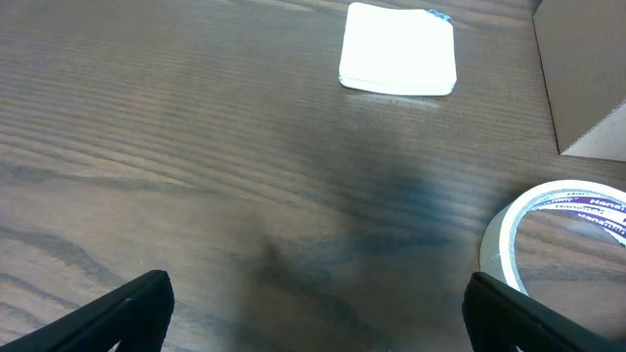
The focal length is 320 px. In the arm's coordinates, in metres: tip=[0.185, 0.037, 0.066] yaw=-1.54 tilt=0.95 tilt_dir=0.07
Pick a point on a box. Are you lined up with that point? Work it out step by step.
Box: at (579, 24)
Spot straight below the gripper: (320, 312)
Error right in the picture ~ 0.159 m
Error up in the picture ~ 0.160 m
Picture right, in the arm's axes = (cos(yaw), sin(yaw)) = (cos(-1.54), sin(-1.54)) = (0.031, -1.000)
Picture up, in the arm's axes = (-sin(yaw), cos(yaw)) = (1.000, 0.031)
Move = error right * picture right + error up * picture up = 0.159 * (0.031, -1.000) + 0.160 * (1.000, 0.031) = (0.165, -0.154) m
Goal = tip + move = (0.185, 0.037) + (0.165, -0.154) = (0.350, -0.117) m
Distance to move = sqrt(0.165**2 + (-0.154)**2) = 0.226 m
Lined up (within 0.02 m)? 0.226 >= 0.02, so no
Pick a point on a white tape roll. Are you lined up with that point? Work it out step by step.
White tape roll: at (585, 198)
Spot straight below the gripper: (320, 312)
Error right in the picture ~ 0.139 m
Error up in the picture ~ 0.055 m
Picture right, in the arm's axes = (cos(yaw), sin(yaw)) = (cos(-1.54), sin(-1.54)) = (0.031, -1.000)
Picture up, in the arm's axes = (-sin(yaw), cos(yaw)) = (1.000, 0.031)
Move = error right * picture right + error up * picture up = 0.139 * (0.031, -1.000) + 0.055 * (1.000, 0.031) = (0.059, -0.137) m
Goal = tip + move = (0.185, 0.037) + (0.059, -0.137) = (0.244, -0.100) m
Distance to move = sqrt(0.059**2 + (-0.137)**2) = 0.149 m
Lined up (within 0.02 m)? 0.149 >= 0.02, so no
